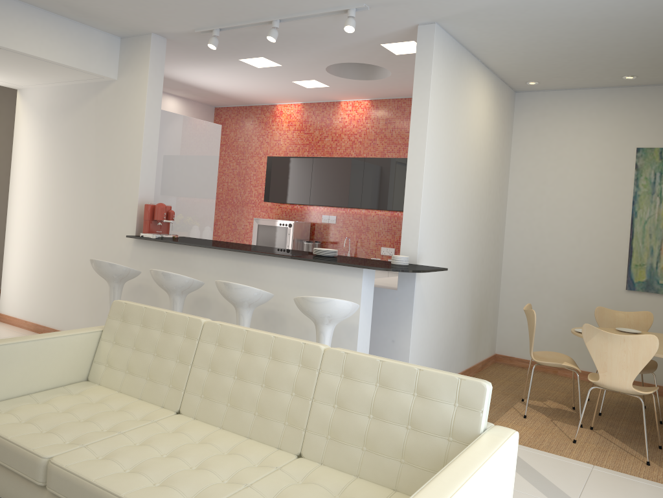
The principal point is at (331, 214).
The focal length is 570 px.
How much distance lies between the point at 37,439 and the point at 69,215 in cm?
403

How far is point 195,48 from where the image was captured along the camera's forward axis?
238 inches

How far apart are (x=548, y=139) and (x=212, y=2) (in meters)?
4.04

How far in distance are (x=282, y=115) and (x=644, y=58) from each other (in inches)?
195

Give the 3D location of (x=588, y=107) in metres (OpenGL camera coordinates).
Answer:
(2.85, 1.18, -6.34)

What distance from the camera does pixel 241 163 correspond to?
9011 mm

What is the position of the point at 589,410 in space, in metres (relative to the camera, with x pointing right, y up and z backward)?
(2.32, -1.75, -5.15)

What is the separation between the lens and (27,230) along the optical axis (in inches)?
259

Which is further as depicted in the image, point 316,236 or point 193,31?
point 316,236

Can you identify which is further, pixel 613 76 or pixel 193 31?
pixel 613 76

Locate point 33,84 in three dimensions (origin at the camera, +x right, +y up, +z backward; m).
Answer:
(-3.36, 1.47, -6.45)

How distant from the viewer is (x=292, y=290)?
4545 mm

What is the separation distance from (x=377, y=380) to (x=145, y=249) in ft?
11.8

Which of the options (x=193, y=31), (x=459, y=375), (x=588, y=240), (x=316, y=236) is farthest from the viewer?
(x=316, y=236)

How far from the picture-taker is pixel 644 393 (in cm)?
409

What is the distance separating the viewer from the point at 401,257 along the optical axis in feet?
14.8

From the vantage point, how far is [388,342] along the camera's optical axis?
4.77 m

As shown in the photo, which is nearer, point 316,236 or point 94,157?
point 94,157

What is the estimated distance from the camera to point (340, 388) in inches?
102

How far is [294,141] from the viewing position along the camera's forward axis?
8476 mm

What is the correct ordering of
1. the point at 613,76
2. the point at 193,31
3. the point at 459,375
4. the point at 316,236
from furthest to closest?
1. the point at 316,236
2. the point at 613,76
3. the point at 193,31
4. the point at 459,375

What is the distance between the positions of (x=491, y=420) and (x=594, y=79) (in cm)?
366

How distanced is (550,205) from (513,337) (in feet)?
5.17
